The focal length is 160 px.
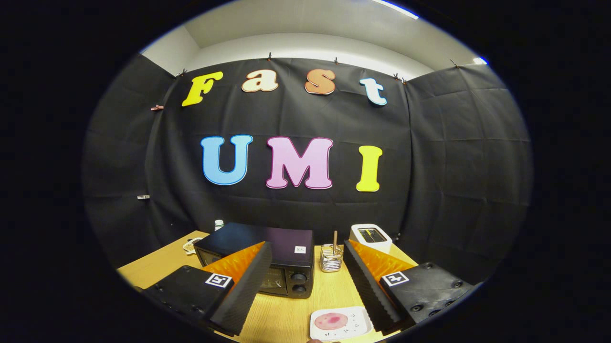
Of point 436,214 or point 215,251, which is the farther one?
point 436,214

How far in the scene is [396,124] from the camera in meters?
0.922

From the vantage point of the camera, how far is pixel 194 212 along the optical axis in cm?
75.7

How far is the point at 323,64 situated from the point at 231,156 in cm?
99.2

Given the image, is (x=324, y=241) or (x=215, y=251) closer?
(x=215, y=251)

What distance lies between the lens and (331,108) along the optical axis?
2.849 ft

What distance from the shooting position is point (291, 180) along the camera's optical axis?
848 millimetres

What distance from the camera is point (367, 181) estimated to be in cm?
89.8

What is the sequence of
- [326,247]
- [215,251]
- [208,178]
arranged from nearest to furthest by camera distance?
[215,251] → [326,247] → [208,178]

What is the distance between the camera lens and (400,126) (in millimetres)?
925

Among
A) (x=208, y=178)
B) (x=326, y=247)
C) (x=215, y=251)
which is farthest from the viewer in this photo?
(x=208, y=178)

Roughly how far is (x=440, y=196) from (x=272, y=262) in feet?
3.296

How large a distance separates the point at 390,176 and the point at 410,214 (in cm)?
36.0

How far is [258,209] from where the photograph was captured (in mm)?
829

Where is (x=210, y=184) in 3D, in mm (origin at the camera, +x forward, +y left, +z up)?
(793, 584, -43)

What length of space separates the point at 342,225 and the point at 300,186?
1.222 feet

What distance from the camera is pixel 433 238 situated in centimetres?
69.5

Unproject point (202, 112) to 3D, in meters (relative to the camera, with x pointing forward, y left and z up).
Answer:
(0.767, 0.713, 0.501)

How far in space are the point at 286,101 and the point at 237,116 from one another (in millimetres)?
318

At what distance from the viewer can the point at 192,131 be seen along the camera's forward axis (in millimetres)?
764

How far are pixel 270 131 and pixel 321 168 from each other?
0.375m

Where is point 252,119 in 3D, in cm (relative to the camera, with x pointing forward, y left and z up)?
(81.5, 33.6, 39.4)

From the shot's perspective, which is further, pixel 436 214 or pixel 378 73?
pixel 378 73
